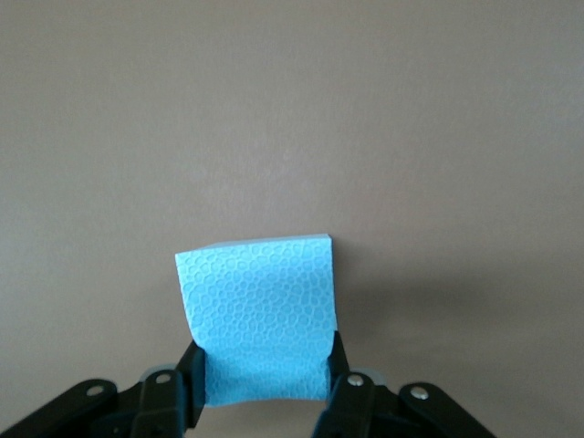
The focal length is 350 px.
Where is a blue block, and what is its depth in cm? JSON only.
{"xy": [258, 297], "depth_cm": 13.2}
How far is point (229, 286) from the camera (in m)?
0.132
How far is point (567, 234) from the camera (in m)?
0.179
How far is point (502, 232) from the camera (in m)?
0.183
